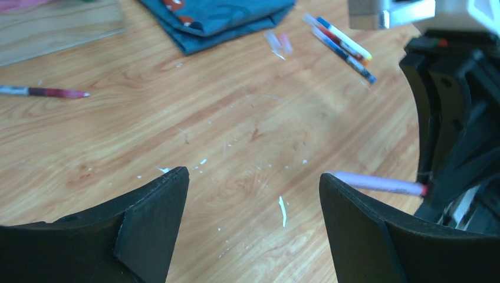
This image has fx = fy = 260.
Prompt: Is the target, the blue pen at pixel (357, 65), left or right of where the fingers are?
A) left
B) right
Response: B

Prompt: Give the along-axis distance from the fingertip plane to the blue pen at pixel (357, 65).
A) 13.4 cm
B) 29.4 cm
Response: B

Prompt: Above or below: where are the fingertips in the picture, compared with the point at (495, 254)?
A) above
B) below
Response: A

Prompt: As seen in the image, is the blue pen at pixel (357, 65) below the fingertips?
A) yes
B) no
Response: B

